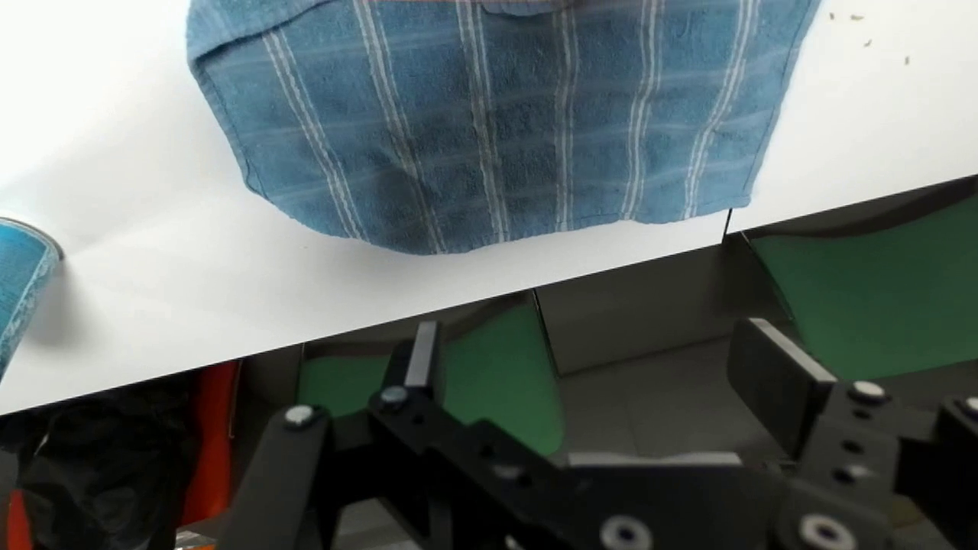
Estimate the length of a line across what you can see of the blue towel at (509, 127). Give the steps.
Real size ≈ 40.3 cm
Edges: (222, 127), (772, 127)
Size in the image = 772 - 222 = 550 px
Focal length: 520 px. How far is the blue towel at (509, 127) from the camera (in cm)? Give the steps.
Distance = focal length * real size / size in the image = 520 * 40.3 / 550 = 38.1 cm
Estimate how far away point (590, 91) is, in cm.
35.7
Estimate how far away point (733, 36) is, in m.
0.332
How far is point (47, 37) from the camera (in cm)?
29.4
